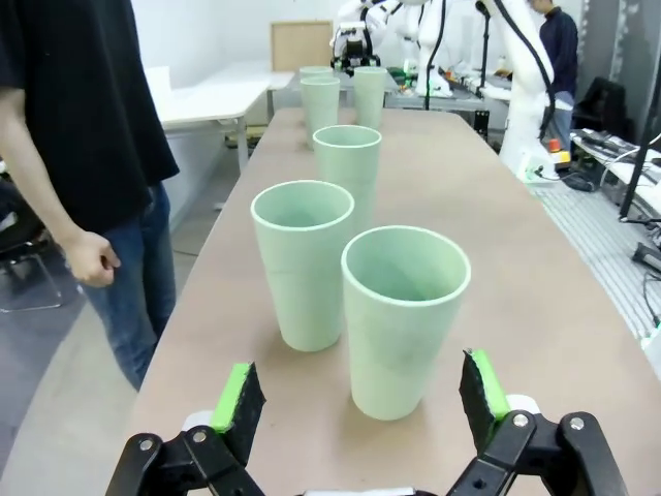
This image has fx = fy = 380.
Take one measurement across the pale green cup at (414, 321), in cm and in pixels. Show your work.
True span ≈ 7.4 cm
Endpoints: (347, 325), (453, 319)
Span in the image = √((453 − 347)² + (325 − 319)²) = 106 px
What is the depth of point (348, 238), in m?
0.315
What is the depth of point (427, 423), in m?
0.315
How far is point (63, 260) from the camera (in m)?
2.009
